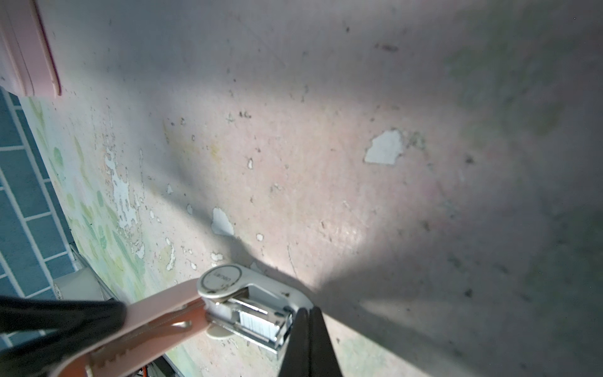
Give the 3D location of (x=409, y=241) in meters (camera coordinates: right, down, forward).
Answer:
(0.034, 0.014, 0.070)

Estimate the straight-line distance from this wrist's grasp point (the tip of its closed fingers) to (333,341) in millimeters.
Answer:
23

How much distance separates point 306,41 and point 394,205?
0.06m

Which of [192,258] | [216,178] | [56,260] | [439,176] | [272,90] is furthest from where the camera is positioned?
[56,260]

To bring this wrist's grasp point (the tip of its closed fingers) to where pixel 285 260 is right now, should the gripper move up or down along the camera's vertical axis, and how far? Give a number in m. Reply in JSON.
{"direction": "up", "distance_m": 0.021}

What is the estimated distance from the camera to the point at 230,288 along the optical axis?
103mm

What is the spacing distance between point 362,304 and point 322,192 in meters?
0.05

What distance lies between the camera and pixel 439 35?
2.06 inches

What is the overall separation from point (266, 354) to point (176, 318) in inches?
2.67

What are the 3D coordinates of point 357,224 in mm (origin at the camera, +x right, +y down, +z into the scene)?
(19, 9, 79)

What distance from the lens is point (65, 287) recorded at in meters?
0.39

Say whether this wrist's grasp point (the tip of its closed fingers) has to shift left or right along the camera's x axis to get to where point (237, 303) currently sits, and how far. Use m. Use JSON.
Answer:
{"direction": "left", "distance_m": 0.032}

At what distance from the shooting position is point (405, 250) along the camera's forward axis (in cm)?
7.2

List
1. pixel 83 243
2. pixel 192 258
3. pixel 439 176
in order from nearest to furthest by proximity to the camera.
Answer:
1. pixel 439 176
2. pixel 192 258
3. pixel 83 243

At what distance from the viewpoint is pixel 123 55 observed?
132 millimetres

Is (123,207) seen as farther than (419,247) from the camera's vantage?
Yes

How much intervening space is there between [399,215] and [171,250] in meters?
0.18

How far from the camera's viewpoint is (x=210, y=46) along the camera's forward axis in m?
0.09

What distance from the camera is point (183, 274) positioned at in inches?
7.03

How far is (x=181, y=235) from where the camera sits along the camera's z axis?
16.0 cm

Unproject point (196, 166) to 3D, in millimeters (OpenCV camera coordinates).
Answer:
(-64, -17, 123)

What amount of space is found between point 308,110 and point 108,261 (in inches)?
15.91

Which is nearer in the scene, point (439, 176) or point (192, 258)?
point (439, 176)

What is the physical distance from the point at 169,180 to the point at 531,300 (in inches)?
7.18

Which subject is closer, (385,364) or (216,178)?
(385,364)

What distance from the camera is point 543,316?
5.7cm

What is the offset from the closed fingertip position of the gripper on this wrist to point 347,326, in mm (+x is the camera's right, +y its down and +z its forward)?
(19, 4, 1)
